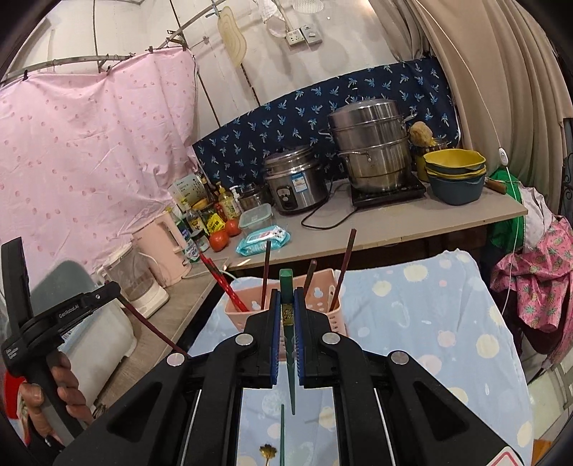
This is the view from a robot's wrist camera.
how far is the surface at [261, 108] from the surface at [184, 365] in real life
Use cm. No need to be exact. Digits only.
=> 117
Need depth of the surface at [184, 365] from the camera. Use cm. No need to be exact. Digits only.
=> 6
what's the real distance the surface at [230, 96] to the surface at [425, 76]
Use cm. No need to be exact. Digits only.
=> 105
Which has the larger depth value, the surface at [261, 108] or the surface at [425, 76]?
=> surface at [261, 108]
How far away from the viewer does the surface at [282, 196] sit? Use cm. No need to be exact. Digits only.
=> 90
